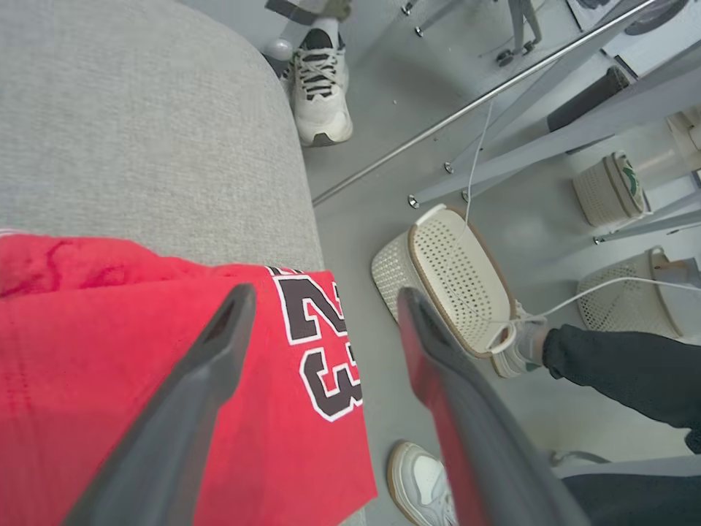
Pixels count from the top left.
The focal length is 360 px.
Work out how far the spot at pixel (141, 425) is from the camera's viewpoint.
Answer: 0.060 m.
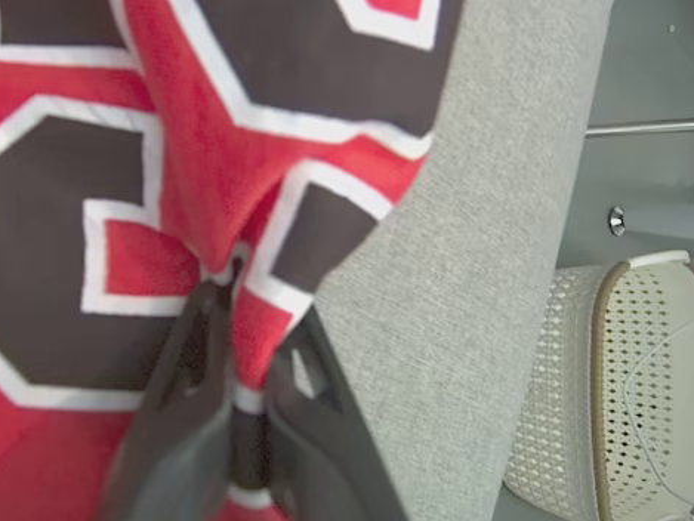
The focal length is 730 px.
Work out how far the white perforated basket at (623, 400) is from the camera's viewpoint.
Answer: 1.008 m.
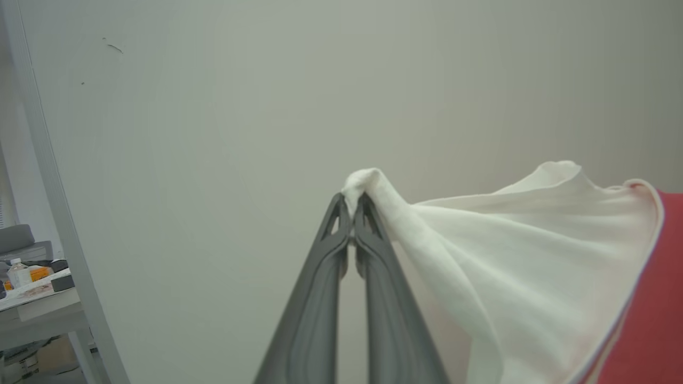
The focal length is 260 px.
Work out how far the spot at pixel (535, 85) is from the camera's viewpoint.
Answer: 0.363 m.
